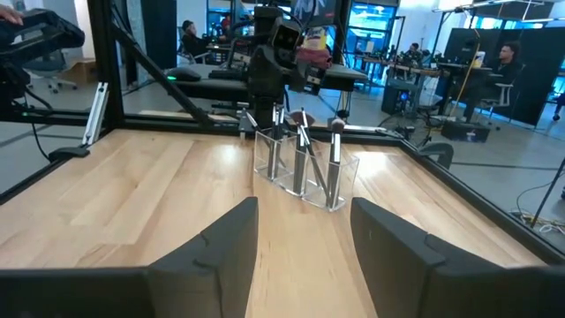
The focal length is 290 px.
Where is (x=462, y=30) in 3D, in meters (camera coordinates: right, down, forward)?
(2.436, -1.743, 3.811)

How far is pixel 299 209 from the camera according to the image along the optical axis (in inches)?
17.31

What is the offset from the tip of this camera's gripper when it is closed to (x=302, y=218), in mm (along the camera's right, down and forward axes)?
(21, 66, 311)

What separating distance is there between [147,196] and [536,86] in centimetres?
517.8

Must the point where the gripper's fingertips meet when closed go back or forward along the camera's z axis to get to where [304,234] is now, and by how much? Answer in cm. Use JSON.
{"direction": "forward", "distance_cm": 27.7}

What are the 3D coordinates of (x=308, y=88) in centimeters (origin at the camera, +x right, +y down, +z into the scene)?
(5.5, -14.1, 56.6)

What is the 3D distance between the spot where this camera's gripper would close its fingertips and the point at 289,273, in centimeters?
23.7

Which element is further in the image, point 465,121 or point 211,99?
point 465,121

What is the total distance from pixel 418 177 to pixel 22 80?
904 millimetres

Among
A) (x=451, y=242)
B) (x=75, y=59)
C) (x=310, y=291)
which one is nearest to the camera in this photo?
(x=310, y=291)

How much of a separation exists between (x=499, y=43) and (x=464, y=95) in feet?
2.55

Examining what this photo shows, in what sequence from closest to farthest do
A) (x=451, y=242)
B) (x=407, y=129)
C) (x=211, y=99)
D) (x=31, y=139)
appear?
(x=451, y=242) < (x=31, y=139) < (x=211, y=99) < (x=407, y=129)

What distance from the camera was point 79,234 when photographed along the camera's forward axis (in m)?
0.34

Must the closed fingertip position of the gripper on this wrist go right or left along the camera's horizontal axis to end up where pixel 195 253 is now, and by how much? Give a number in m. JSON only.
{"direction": "left", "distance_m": 0.030}

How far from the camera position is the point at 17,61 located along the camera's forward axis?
0.62 m

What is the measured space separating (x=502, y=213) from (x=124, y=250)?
55.1 centimetres

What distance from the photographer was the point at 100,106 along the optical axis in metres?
0.62

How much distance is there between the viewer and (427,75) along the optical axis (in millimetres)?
3881

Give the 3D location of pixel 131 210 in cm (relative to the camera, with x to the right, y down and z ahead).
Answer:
(-20.7, 7.0, 39.6)

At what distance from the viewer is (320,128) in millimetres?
797

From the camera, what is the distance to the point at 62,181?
1.473 feet

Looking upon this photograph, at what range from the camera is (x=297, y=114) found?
517 millimetres

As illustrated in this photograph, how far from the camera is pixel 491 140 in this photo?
3.97m

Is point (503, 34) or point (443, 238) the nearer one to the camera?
point (443, 238)

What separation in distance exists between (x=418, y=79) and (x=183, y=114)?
3877 millimetres

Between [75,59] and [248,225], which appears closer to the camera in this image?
[248,225]

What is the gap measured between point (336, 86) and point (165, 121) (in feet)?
1.98
